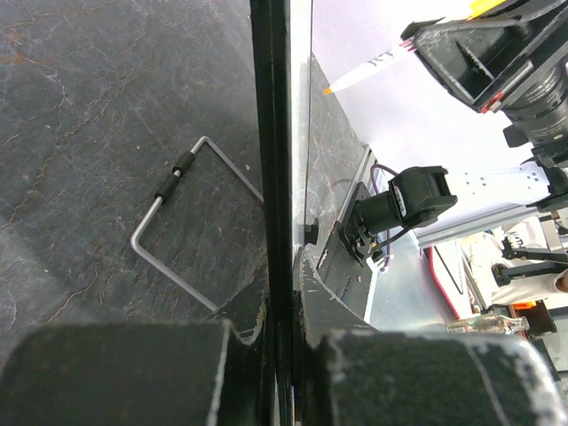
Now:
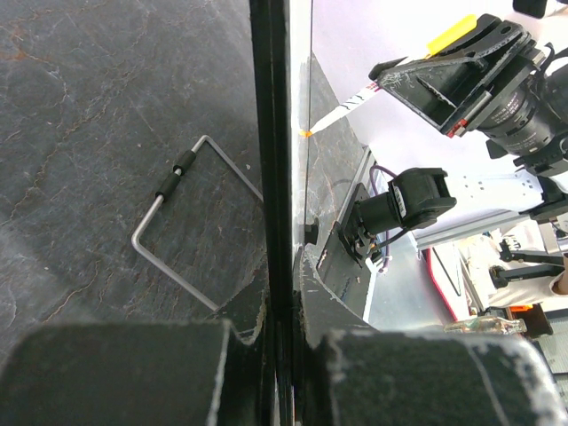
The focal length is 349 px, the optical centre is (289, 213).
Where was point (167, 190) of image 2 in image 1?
[166, 191]
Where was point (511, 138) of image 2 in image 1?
moved
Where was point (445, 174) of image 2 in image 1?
[446, 172]
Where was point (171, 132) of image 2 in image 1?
[170, 134]
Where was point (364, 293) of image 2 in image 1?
[365, 292]
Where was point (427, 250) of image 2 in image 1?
[429, 249]
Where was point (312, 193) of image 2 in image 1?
[312, 193]
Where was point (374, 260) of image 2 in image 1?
[375, 259]
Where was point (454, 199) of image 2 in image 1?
[455, 197]
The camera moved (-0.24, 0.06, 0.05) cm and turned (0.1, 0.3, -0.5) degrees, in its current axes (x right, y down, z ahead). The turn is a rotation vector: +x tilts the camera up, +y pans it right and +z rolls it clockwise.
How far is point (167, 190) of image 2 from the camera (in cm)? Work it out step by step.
Match in image 1: (166, 191)
Lens distortion: small
Without the rotation = (166, 191) rotated by (-0.1, -0.3, 0.5) degrees = (164, 190)
Shift in x = 164 − 167 = -3 px, too small to triangulate
Depth ≈ 27.3 cm
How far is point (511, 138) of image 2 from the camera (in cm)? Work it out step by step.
Match in image 1: it moved, so can't triangulate
Depth ≈ 35.3 cm
